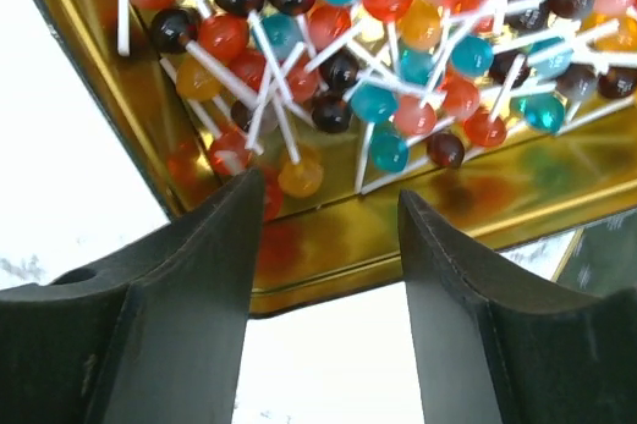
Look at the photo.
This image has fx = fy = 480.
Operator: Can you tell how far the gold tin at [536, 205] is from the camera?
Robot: 0.160 metres.
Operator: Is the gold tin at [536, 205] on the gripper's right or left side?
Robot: Right.
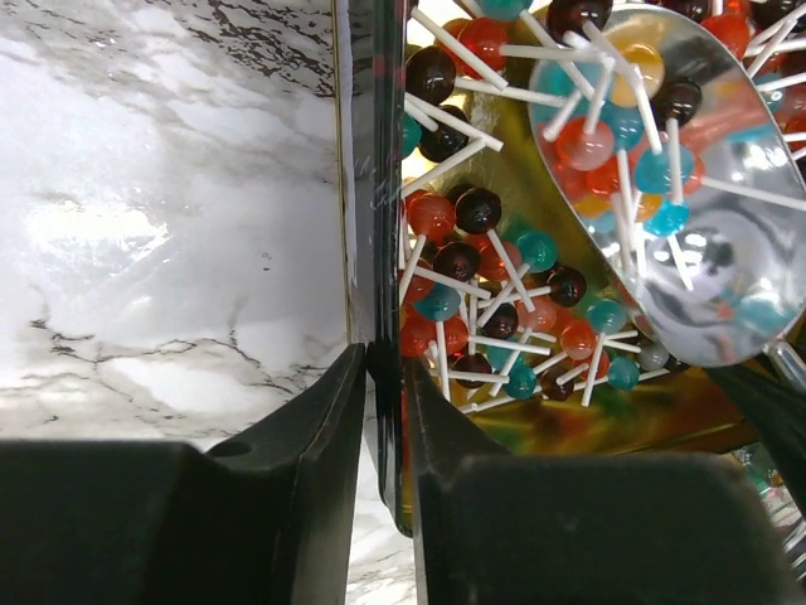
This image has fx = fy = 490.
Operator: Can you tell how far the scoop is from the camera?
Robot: 0.147 metres.
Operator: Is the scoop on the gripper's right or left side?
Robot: Right.
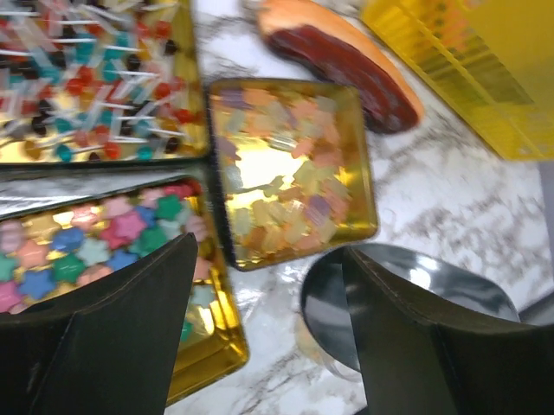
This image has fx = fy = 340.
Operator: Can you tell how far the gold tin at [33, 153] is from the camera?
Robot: 0.257 metres.
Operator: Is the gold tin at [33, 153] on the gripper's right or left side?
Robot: Left.
